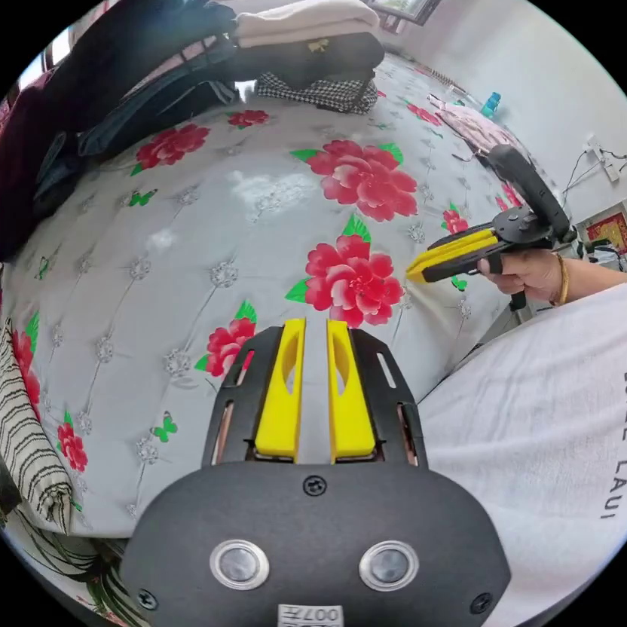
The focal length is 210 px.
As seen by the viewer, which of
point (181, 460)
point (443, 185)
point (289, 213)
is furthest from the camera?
point (443, 185)

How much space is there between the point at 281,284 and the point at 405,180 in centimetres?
35.1

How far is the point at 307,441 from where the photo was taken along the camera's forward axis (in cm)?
23.0

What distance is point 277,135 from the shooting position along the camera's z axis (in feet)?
1.11

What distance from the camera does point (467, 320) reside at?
0.32 m

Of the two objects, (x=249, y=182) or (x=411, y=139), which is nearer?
(x=249, y=182)

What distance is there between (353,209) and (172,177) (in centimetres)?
32.5

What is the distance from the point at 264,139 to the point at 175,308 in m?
0.35

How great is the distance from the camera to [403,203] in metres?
0.35

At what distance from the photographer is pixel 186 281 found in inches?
9.94

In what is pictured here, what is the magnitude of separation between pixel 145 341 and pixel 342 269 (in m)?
0.29

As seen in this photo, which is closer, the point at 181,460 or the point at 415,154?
the point at 181,460

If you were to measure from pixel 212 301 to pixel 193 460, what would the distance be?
204mm

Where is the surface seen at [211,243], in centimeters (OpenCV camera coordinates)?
(-14.3, -9.9, 27.0)

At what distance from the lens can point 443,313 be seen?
31.3 cm

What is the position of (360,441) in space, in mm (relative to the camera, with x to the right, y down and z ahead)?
(15, 42, 61)

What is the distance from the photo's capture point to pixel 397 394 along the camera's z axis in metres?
0.08

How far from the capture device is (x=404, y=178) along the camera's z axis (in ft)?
1.22

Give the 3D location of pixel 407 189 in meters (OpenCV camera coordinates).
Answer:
(0.189, -0.255, 0.366)

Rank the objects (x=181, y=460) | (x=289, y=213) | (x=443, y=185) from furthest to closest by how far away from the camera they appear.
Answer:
1. (x=443, y=185)
2. (x=289, y=213)
3. (x=181, y=460)

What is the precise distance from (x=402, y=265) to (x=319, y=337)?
0.592 feet

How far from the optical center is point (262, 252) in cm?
28.1

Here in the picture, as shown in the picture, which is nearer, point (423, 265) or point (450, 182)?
point (423, 265)
